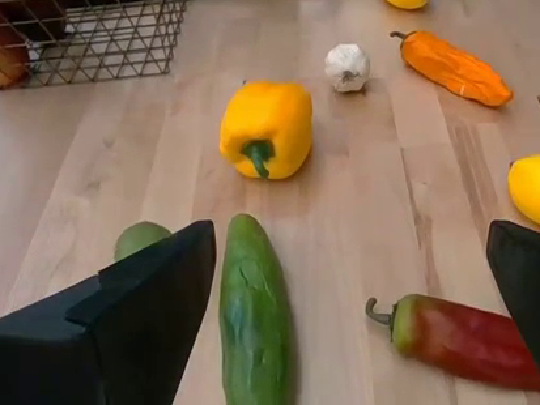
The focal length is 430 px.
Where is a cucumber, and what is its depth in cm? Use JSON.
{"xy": [253, 307], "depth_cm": 27.0}
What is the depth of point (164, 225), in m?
0.362
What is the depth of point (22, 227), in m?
0.373
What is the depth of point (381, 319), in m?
0.291
